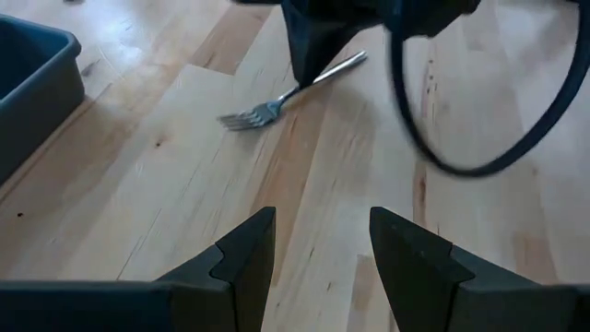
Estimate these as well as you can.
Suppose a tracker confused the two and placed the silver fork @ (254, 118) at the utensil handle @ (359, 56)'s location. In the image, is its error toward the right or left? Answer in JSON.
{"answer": "right"}
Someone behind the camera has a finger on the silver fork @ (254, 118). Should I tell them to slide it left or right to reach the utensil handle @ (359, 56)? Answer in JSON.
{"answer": "right"}
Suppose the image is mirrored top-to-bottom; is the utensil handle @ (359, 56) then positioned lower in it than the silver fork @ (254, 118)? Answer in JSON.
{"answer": "yes"}
